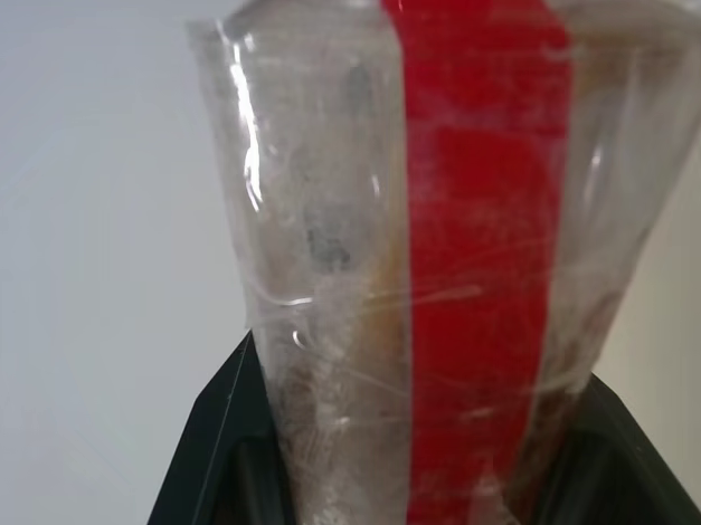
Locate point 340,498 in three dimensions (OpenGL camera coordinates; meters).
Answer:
(-0.002, -0.036, -0.067)

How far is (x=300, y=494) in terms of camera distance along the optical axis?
6.7 cm

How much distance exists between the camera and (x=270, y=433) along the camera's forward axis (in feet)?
0.204

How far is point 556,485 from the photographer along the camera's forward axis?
0.225 ft

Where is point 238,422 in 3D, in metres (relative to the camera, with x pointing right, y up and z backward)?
(-0.016, -0.023, -0.063)

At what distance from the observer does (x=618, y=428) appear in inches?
2.67

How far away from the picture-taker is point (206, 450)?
0.200 ft

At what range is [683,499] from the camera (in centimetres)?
6.1

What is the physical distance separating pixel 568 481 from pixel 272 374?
0.049 m

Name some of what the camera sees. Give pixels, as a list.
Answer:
- bottle (439, 276)

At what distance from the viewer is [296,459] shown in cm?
6.7

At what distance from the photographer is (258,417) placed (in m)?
0.064
